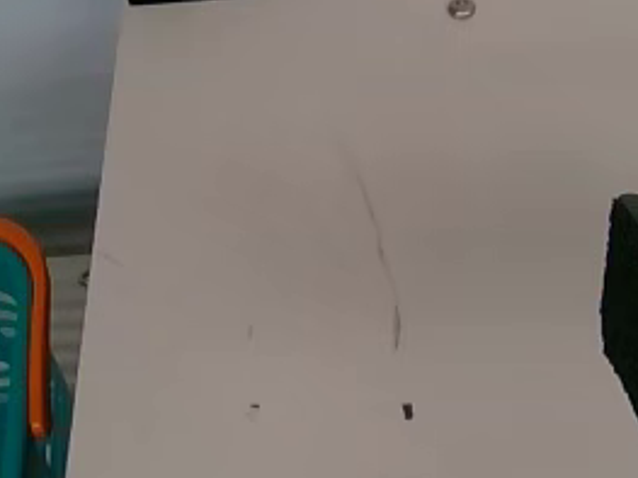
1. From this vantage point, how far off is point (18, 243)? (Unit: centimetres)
Around 45.0 cm
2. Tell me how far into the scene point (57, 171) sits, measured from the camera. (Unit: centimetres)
Around 66.7 cm
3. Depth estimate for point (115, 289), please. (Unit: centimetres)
Around 39.6 cm
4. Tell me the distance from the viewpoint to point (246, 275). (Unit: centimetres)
Around 39.4 cm
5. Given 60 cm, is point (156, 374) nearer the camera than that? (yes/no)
Yes
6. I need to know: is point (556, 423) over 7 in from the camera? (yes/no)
Yes
